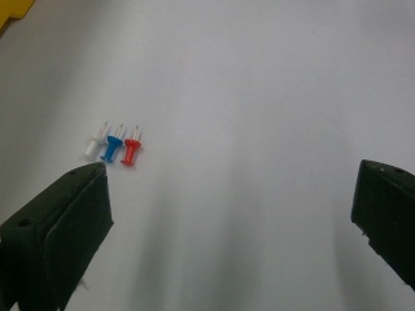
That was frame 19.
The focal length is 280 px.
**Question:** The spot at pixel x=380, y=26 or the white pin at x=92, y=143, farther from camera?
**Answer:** The spot at pixel x=380, y=26

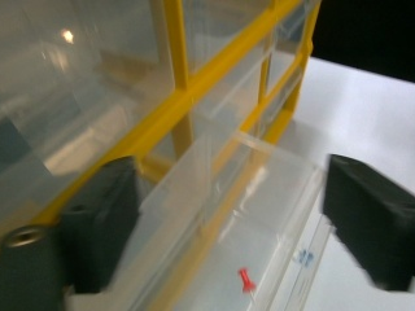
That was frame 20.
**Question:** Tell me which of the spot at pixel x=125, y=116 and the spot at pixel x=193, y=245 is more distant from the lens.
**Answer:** The spot at pixel x=193, y=245

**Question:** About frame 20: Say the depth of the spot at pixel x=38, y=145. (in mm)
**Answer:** 97 mm

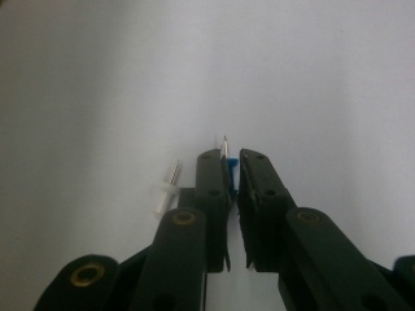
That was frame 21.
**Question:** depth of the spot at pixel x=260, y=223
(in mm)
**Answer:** 72 mm

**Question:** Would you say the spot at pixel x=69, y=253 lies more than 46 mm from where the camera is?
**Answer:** Yes

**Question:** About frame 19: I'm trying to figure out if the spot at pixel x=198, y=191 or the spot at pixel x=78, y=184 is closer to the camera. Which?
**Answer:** The spot at pixel x=78, y=184

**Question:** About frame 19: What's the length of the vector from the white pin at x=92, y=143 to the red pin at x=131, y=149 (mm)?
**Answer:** 21 mm

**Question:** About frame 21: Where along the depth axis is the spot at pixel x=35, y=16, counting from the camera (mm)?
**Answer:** 122 mm

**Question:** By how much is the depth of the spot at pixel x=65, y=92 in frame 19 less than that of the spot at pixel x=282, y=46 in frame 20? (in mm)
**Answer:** 117 mm

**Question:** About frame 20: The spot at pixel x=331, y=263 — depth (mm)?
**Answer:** 303 mm

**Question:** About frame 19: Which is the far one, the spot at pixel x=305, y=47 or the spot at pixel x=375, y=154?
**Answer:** The spot at pixel x=305, y=47

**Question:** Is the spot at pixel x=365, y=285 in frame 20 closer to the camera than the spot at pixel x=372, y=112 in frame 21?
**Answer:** No

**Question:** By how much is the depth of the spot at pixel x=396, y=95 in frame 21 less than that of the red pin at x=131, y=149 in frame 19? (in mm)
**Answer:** 25 mm

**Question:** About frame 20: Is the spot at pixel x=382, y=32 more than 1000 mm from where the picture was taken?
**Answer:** No

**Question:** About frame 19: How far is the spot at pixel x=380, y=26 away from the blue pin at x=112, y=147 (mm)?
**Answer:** 204 mm

